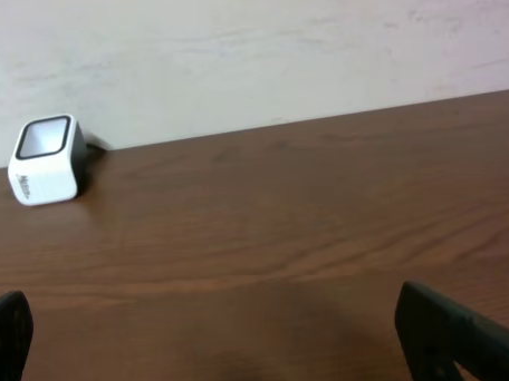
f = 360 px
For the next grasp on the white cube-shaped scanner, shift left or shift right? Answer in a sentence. Relative to the gripper, the white cube-shaped scanner is on the left.
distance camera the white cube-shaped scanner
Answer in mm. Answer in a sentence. Relative to the camera, the white cube-shaped scanner sits at a depth of 470mm.
